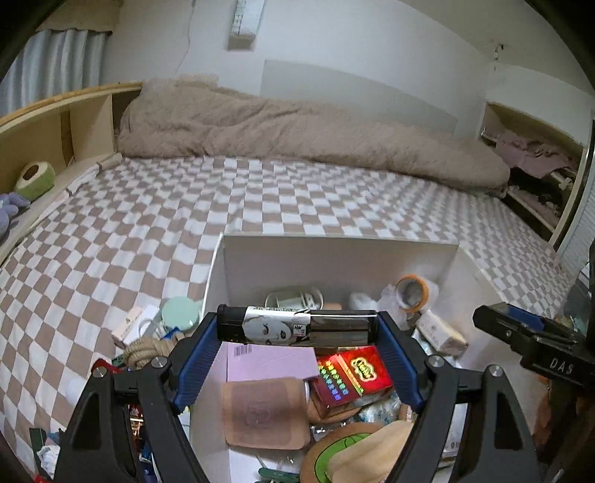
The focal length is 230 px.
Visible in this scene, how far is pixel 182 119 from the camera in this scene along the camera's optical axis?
625mm

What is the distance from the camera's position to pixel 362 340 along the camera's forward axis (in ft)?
0.340

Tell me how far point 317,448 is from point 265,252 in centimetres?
19.0

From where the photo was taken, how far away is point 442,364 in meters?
0.065

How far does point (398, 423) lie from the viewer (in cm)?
13.9

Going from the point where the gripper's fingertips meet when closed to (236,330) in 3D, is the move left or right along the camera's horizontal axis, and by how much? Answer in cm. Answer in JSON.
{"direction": "left", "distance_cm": 2.8}

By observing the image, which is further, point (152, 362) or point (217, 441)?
point (217, 441)

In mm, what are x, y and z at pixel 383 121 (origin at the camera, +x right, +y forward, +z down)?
(391, 831, -589)

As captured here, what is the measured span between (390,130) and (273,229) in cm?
72.4

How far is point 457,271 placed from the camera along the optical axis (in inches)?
10.26

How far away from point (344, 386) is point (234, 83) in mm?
1146

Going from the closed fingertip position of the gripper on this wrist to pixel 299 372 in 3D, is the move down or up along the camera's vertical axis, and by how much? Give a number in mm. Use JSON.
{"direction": "down", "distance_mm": 65}

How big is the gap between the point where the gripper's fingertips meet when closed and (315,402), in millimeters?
97

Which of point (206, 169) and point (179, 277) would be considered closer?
point (179, 277)

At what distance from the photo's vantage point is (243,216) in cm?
44.0

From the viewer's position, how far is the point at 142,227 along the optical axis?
0.369 meters

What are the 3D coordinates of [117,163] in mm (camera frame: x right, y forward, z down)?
(-608, 559, -313)

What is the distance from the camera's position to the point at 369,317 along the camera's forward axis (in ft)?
0.348

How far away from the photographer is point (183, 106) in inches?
24.35

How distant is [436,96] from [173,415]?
1520 millimetres

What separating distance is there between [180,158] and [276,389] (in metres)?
0.776

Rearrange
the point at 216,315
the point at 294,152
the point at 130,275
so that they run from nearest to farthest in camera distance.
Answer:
the point at 216,315
the point at 130,275
the point at 294,152

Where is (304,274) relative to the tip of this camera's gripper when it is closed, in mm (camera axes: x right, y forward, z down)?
(10, 120, -13)

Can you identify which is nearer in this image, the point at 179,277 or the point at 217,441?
the point at 217,441

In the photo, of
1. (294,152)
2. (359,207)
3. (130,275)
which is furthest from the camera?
(294,152)

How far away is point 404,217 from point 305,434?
1.796 feet

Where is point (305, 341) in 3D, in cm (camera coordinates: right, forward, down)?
(0.5, 10.5, 4.2)
